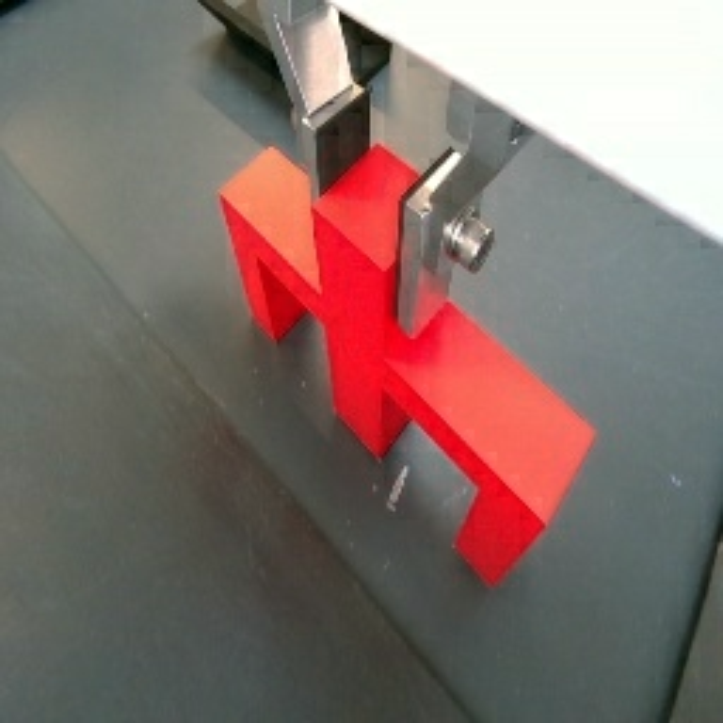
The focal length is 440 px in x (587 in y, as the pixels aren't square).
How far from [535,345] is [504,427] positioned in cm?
11.3

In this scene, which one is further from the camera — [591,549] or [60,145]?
[60,145]

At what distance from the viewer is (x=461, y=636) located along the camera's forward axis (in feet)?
0.59

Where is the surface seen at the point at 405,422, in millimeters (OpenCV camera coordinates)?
(25, 22, 210)

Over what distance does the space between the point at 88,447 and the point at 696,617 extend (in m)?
0.25

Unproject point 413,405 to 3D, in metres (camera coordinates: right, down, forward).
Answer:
(0.020, 0.011, 0.148)

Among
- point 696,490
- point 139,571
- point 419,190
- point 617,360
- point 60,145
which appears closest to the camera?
point 419,190

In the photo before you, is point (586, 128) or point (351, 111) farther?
point (351, 111)

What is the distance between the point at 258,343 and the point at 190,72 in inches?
7.62

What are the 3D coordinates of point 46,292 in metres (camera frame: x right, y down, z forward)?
(-0.145, -0.024, 0.207)

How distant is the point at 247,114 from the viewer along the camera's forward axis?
0.31 m

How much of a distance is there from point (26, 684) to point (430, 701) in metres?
0.12

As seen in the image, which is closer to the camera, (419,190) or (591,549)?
(419,190)

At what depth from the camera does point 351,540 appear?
19.6cm

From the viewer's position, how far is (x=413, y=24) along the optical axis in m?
0.08

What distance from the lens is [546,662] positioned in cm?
17.7

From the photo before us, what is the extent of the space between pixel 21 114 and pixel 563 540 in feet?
1.30

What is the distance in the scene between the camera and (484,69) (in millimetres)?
72

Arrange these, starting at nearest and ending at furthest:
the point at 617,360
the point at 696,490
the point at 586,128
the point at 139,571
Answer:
the point at 586,128 → the point at 139,571 → the point at 696,490 → the point at 617,360

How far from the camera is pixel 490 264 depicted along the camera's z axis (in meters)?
0.26

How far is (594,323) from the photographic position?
240mm

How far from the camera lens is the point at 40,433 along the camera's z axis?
0.15 meters

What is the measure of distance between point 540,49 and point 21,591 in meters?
0.15
